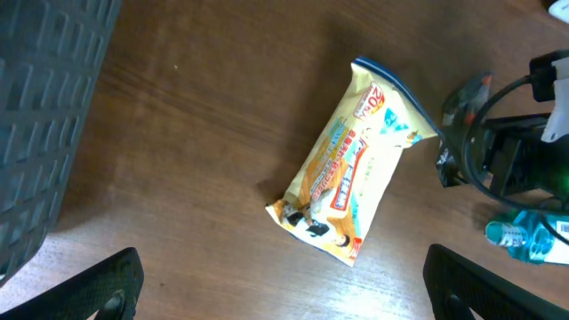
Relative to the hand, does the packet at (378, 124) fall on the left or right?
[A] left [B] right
[B] right
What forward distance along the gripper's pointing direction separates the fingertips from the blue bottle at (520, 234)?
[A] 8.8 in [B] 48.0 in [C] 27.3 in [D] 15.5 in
[A] 8.8 in
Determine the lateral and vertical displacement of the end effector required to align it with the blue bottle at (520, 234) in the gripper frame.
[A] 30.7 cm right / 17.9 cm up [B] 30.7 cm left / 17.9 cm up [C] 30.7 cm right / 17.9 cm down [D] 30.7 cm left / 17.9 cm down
[C] 30.7 cm right / 17.9 cm down
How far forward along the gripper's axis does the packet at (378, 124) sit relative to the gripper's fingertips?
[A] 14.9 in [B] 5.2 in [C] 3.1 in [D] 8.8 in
[D] 8.8 in
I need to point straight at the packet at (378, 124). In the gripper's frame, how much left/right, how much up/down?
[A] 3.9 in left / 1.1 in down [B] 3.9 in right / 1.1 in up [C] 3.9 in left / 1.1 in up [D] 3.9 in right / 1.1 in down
[D] 3.9 in right / 1.1 in down
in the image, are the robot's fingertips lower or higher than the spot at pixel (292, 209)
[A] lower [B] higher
[A] lower
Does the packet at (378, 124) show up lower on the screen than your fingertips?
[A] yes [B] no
[B] no
